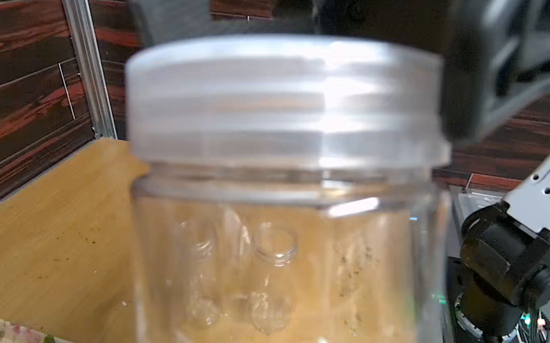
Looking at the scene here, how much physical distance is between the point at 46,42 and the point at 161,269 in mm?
739

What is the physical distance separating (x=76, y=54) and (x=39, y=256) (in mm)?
414

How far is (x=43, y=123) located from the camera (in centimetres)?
65.7

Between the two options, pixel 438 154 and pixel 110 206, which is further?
pixel 110 206

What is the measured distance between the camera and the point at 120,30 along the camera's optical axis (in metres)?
0.703

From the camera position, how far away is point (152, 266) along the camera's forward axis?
0.064 meters

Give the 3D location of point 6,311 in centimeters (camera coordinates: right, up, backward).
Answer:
(-31.8, -15.7, -40.6)

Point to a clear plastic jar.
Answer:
(285, 250)

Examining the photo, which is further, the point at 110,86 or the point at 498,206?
the point at 110,86

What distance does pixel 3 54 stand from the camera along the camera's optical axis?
1.868 ft

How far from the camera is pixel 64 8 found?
2.207 feet

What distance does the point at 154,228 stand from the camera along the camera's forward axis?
0.206 feet

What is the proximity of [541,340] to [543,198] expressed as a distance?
0.188m

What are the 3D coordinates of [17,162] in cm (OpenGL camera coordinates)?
(-45.2, 1.4, -61.4)

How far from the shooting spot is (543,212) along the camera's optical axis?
1.098ft

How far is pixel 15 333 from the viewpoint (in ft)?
1.228

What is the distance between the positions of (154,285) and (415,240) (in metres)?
0.049

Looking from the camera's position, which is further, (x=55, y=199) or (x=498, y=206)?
(x=55, y=199)
